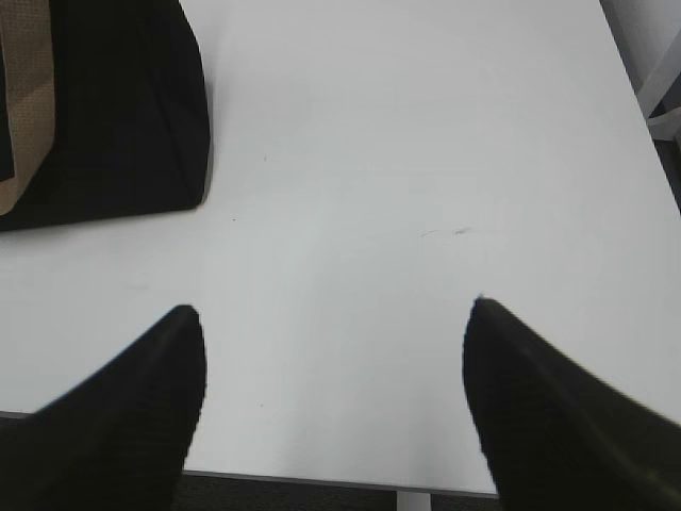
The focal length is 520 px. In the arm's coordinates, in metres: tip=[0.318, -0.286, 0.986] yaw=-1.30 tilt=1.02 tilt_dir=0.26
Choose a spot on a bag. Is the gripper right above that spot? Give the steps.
Bag: at (106, 105)
Where the gripper would land: (326, 491)
Error right in the picture ≈ -0.136 m
Error up in the picture ≈ 0.207 m
Picture right, in the arm's axes = (cos(yaw), sin(yaw)) = (cos(-1.30), sin(-1.30)) = (0.267, -0.964)
Picture up, in the arm's axes = (-sin(yaw), cos(yaw)) = (0.964, 0.267)
Move = error right × picture right + error up × picture up = -0.136 × (0.267, -0.964) + 0.207 × (0.964, 0.267) = (0.163, 0.186) m
Goal = tip + move = (0.318, -0.286) + (0.163, 0.186) = (0.481, -0.100) m
Length of the move = √(0.163² + 0.186²) = 0.247 m
Lined up (within 0.02 m)? 0.247 ≥ 0.02, so no
